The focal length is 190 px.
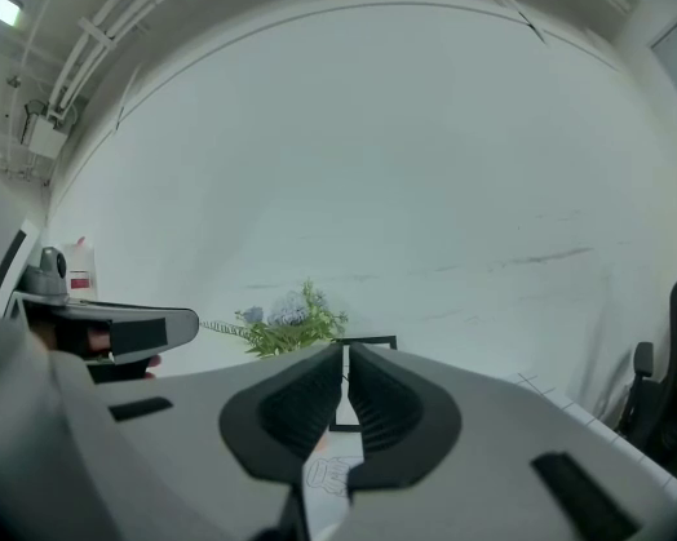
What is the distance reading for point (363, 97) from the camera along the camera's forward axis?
431mm

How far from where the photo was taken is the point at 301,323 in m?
0.343

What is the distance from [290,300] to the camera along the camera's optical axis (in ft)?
1.143

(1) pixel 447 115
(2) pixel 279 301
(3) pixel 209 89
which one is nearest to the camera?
(2) pixel 279 301

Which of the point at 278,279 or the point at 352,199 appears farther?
the point at 278,279

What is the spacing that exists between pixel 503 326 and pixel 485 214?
11.24 inches

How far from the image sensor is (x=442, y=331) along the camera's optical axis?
432mm

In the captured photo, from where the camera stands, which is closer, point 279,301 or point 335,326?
point 279,301

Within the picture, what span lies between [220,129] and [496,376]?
114.6 cm

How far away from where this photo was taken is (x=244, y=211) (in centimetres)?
51.0

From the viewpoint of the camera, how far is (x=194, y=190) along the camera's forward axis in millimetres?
543

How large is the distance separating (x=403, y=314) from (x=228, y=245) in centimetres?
51.2

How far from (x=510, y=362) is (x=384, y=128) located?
0.717 metres

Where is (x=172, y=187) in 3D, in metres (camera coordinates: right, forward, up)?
(-0.626, 0.564, 0.292)

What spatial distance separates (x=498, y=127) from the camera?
0.366 meters

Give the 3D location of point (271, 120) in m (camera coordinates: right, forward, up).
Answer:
(-0.211, 0.484, 0.457)

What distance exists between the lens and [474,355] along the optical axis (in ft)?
1.374

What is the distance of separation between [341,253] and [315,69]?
0.628 meters

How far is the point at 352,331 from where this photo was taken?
0.471 metres

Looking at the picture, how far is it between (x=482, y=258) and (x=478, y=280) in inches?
2.13

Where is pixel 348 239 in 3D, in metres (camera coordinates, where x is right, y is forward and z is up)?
(0.023, 0.463, 0.074)

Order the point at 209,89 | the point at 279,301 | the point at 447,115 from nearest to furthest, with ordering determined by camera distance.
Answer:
the point at 279,301, the point at 447,115, the point at 209,89

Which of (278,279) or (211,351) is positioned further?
(211,351)
